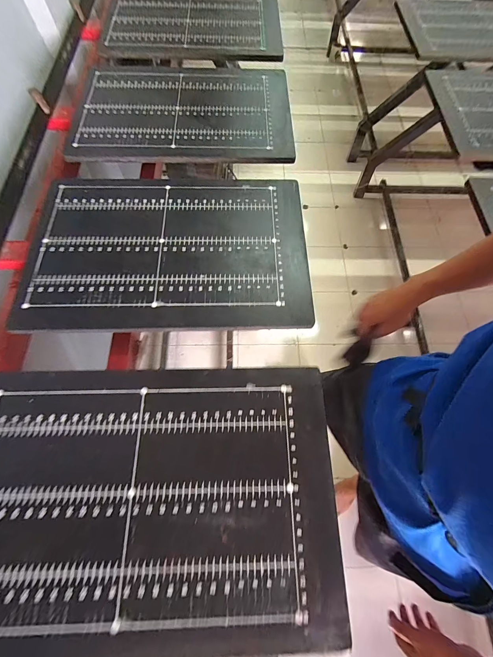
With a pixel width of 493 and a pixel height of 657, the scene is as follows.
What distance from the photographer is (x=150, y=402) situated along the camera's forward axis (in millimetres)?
513

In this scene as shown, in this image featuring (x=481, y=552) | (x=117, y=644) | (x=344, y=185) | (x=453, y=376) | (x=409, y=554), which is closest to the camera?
(x=481, y=552)

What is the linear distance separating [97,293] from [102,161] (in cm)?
41.5

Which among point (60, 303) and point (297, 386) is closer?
point (297, 386)

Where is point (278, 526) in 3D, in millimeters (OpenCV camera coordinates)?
(50, 304, 436)

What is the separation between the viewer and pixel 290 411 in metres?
0.506

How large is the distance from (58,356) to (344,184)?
2137 millimetres

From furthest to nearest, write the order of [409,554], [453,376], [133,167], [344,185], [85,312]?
[344,185]
[133,167]
[85,312]
[409,554]
[453,376]

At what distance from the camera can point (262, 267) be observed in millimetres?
628

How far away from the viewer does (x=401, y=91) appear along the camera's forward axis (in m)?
1.755

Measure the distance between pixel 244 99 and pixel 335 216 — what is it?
1195 mm

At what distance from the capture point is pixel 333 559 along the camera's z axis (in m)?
0.424

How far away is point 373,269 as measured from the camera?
5.728ft

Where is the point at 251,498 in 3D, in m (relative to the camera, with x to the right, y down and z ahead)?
(0.008, 0.270, 0.453)

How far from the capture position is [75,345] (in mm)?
559

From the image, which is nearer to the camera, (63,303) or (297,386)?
(297,386)

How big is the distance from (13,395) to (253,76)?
1.114 meters

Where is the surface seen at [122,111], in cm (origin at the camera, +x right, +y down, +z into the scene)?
(-35.6, -62.4, 85.4)

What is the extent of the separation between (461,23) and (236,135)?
1054 millimetres

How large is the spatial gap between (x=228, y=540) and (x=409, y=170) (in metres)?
2.563

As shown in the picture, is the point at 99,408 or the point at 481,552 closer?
the point at 481,552

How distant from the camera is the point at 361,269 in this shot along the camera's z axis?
174.0cm

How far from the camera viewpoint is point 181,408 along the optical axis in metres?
0.509
